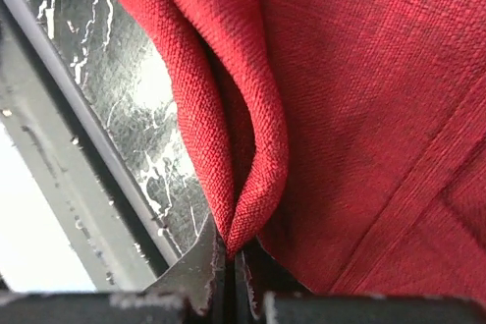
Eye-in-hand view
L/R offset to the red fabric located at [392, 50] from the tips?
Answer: 41mm to the right
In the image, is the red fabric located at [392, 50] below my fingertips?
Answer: no
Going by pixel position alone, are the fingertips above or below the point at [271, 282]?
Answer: above
